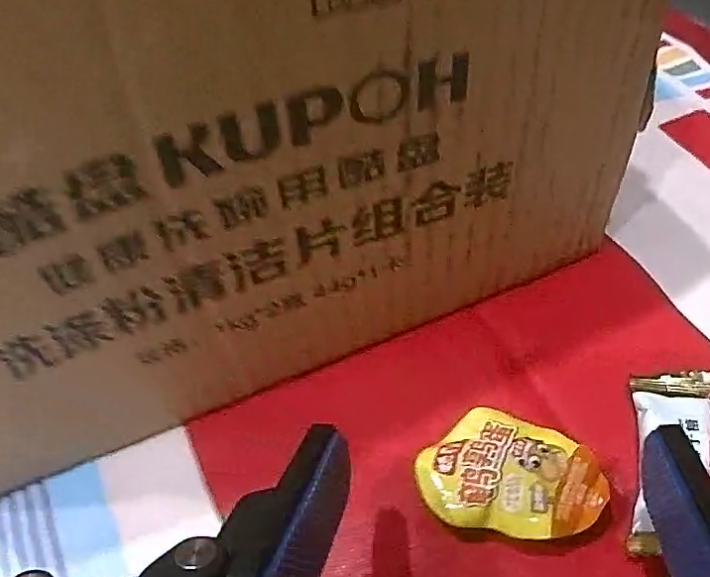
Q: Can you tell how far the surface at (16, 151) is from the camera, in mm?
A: about 92 mm
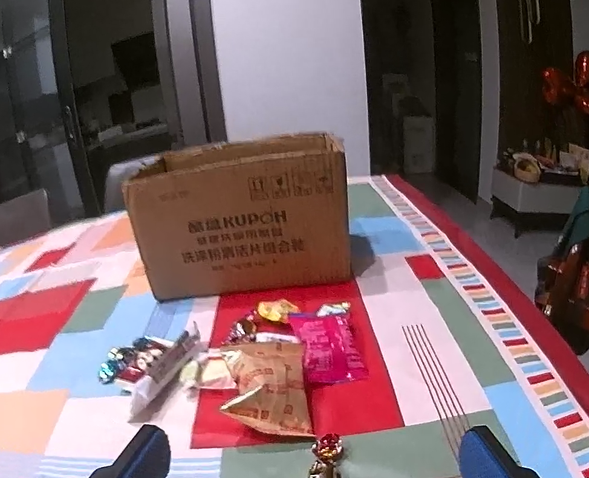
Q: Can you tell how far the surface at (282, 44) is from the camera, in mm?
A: about 1374 mm
